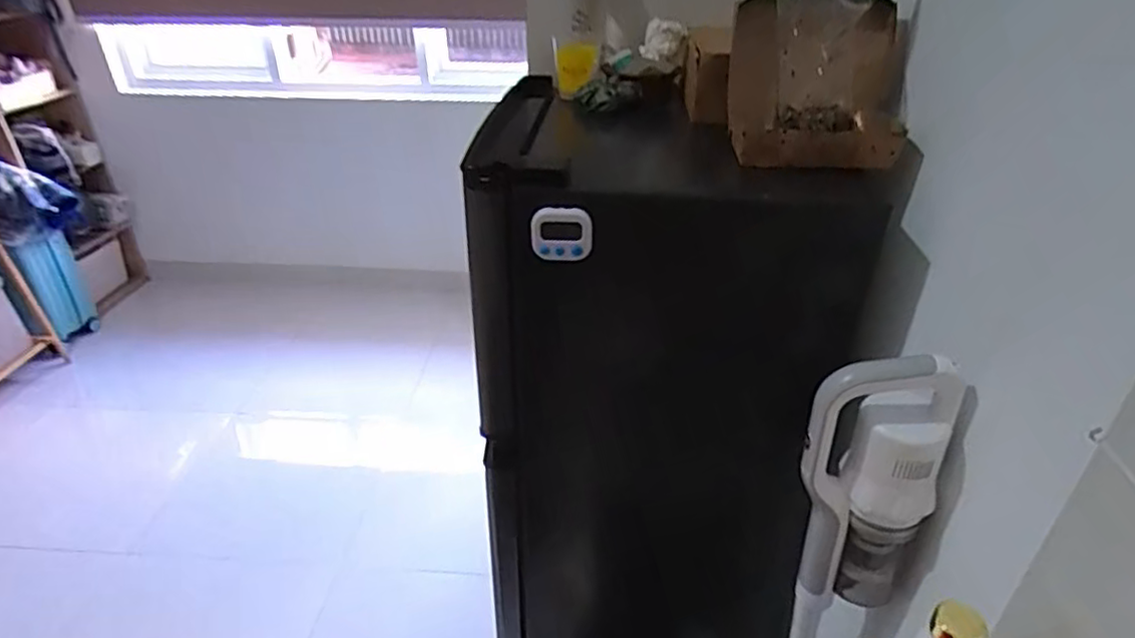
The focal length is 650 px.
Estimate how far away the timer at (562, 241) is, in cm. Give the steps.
Edges: (530, 234), (593, 234)
True size ≈ 7.1 cm
Apparent size = 593 − 530 = 63 px
Depth = focal length × true size ÷ apparent size = 650 × 7.1 ÷ 63 = 73.3 cm
